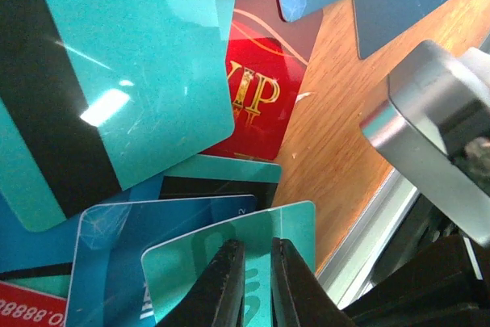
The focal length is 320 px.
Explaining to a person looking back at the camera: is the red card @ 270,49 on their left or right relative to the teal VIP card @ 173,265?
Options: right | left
left
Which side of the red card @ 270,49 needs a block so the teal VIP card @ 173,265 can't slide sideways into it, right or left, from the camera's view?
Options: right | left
left
